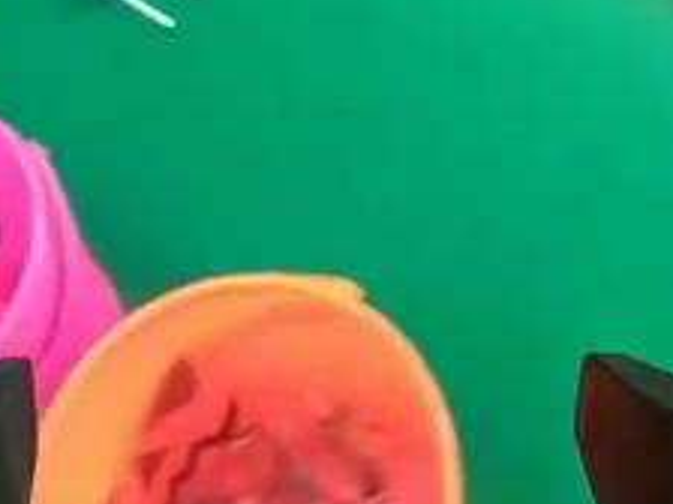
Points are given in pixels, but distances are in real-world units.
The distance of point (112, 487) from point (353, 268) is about one hundred fifty-six millimetres.
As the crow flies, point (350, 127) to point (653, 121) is one hundred forty millimetres.
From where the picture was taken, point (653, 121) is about four hundred fifty-six millimetres away.
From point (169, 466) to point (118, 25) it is two hundred eighty-one millimetres.
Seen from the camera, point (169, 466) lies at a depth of three hundred ninety-six millimetres.
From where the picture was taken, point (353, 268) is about four hundred sixty millimetres away.
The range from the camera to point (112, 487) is three hundred sixty-three millimetres.
